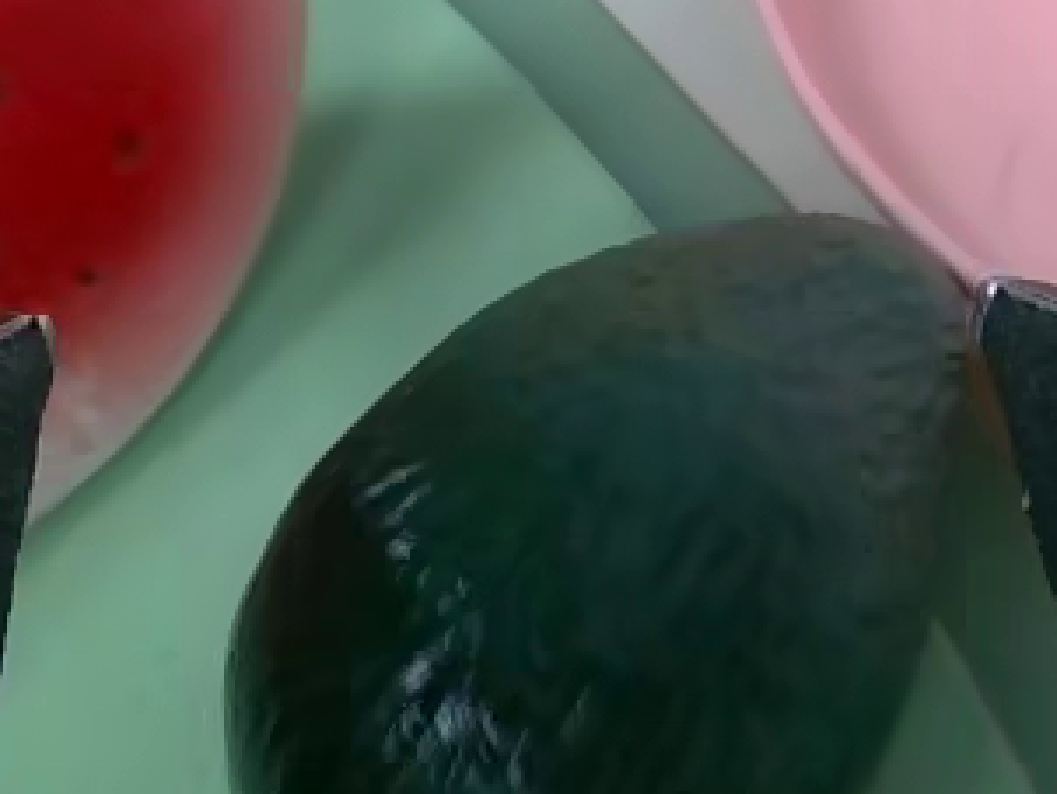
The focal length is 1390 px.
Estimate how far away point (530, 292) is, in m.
0.124
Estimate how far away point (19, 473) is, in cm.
9.5
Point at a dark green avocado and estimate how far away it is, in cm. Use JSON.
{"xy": [617, 606], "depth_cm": 9.5}
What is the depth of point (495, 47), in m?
0.208
